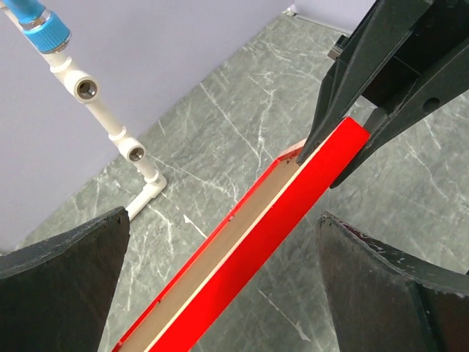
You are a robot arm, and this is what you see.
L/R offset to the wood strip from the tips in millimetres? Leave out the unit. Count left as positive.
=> -15
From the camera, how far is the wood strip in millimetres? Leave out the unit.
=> 195
